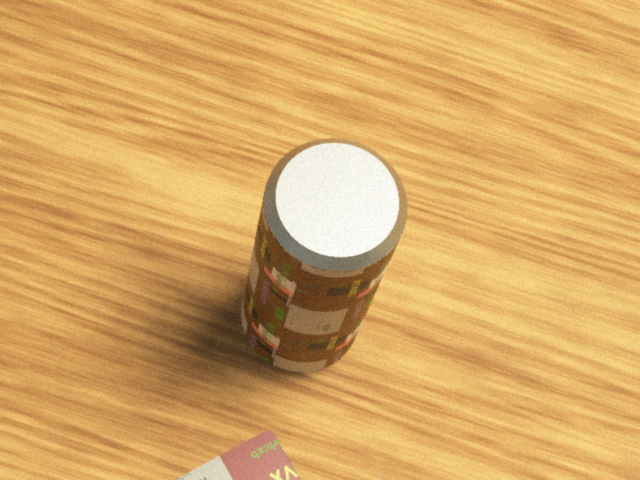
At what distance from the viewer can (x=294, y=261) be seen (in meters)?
0.508

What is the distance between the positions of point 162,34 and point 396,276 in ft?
0.538

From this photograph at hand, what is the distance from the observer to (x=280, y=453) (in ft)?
1.999

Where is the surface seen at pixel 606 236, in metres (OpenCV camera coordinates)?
(0.136, -0.002, 0.668)

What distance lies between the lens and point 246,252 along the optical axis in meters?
0.643

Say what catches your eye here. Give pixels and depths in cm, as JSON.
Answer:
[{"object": "can", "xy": [320, 252], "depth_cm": 50.2}]

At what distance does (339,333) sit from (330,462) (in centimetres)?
6.7

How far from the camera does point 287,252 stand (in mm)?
506

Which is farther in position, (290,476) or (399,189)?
(290,476)

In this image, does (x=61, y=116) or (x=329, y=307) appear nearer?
(x=329, y=307)

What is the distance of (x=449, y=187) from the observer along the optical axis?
66.8 cm

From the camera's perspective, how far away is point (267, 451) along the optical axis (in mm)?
609

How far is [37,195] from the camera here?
0.642 m

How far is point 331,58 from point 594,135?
0.438ft

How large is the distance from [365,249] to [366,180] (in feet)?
0.089

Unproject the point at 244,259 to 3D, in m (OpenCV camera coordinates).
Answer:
(-0.034, 0.009, 0.642)

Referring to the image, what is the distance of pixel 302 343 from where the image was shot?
58.2 centimetres

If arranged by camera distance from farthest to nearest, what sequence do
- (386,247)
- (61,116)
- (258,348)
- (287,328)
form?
1. (61,116)
2. (258,348)
3. (287,328)
4. (386,247)
